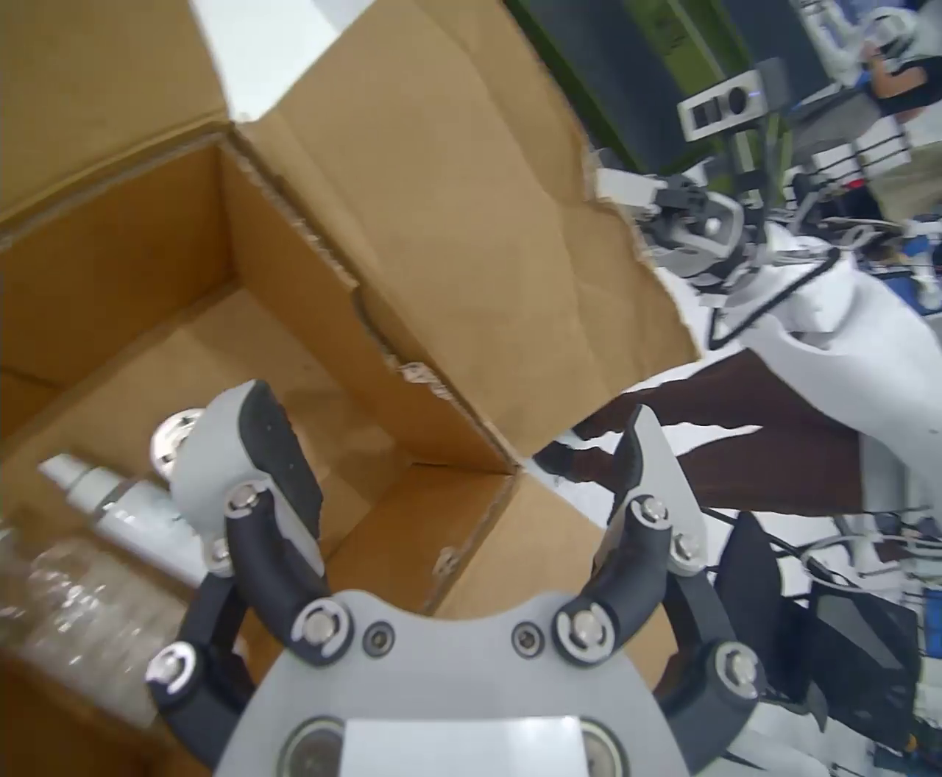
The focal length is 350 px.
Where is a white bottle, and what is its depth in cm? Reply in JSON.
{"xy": [135, 513], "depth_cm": 20.9}
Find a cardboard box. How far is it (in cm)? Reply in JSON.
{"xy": [397, 249], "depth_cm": 18.4}
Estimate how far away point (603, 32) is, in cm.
87.1
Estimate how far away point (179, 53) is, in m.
0.146
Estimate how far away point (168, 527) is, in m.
0.215
